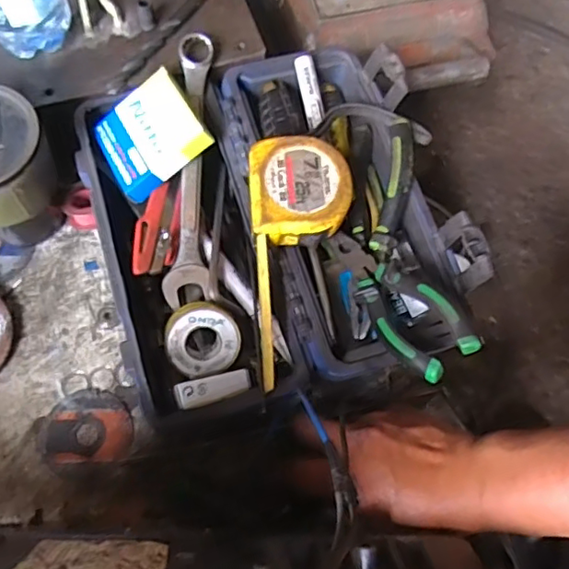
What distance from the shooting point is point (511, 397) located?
0.763m

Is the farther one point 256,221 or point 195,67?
point 195,67

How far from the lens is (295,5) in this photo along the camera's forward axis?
60.5 centimetres

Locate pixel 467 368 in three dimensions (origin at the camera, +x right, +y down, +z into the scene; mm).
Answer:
(240, 111, 767)

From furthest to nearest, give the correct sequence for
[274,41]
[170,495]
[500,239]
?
[500,239] → [274,41] → [170,495]

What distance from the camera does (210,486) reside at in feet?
1.334

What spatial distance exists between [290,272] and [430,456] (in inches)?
6.12

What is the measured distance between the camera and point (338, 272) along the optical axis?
0.443m

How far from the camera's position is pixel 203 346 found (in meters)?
0.430

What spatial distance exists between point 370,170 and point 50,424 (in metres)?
0.322

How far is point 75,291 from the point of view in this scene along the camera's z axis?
0.485m

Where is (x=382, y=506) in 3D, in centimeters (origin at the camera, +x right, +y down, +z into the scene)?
(6.0, 13.6, 35.7)

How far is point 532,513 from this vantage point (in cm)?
33.5

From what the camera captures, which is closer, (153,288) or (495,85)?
(153,288)

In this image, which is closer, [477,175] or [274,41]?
[274,41]

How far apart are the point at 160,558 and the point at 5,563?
0.217 feet

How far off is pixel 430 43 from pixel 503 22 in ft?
1.594

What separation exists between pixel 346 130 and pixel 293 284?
6.28 inches

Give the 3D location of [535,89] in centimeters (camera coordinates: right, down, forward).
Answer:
(40.4, -31.4, 94.1)

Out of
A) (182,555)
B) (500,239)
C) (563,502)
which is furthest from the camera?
(500,239)

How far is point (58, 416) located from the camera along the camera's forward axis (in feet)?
1.451

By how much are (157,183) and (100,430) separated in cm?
19.1

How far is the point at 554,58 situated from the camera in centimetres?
96.6
